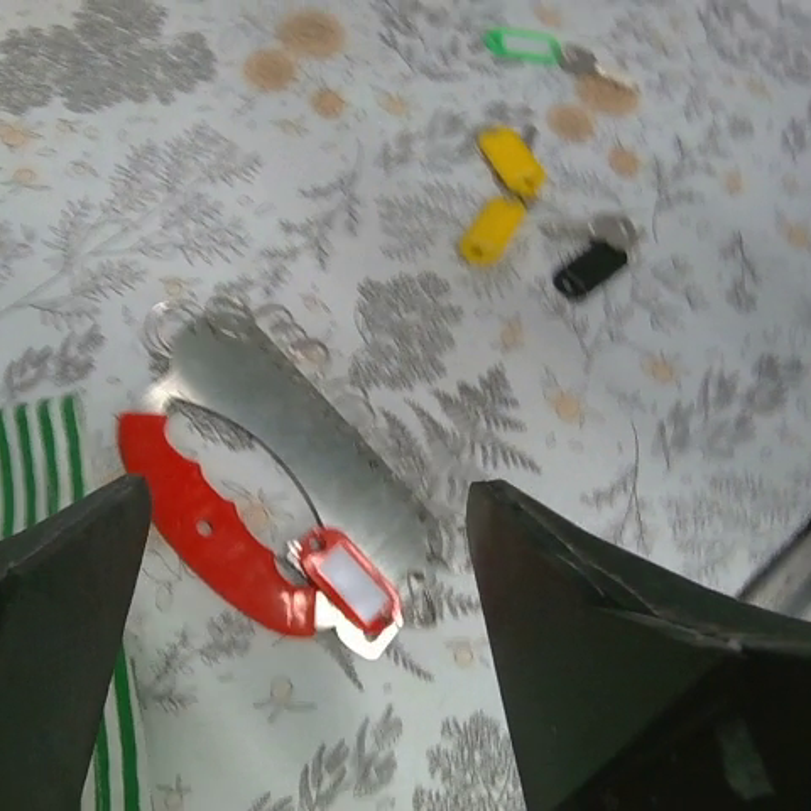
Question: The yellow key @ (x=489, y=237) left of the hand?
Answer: No

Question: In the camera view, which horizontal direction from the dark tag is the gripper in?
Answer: left

